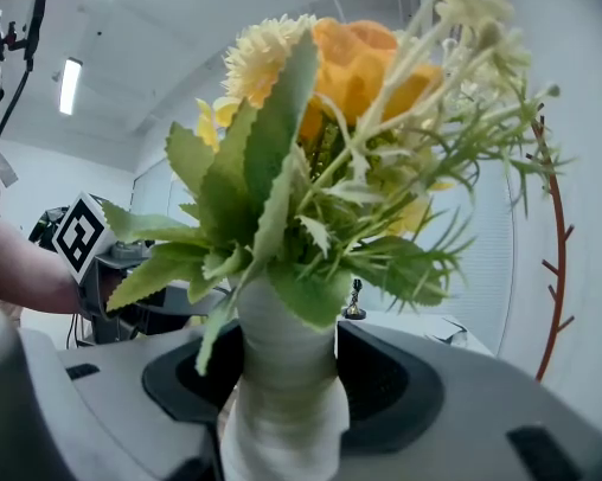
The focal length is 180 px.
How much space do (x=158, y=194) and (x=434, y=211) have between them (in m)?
3.05

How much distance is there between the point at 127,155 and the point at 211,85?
2479mm

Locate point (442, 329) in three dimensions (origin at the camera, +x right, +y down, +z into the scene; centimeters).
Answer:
(51.2, 31.9, 52.0)

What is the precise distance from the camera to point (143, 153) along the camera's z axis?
243.9 centimetres

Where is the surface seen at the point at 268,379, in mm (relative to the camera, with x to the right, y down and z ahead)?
(-17, 79, 85)

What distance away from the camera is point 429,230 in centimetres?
88.2

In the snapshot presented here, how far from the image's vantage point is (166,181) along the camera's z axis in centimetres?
196.6

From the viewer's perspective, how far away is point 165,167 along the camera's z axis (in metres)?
2.03

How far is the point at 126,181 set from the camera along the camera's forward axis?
8.265 ft

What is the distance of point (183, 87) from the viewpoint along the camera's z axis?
1.68 m

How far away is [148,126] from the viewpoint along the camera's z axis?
227.9cm

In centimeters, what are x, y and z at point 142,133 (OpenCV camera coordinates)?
(-307.4, -212.6, 241.8)

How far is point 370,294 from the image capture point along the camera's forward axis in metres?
0.98

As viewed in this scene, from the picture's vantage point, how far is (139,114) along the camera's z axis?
1.91m
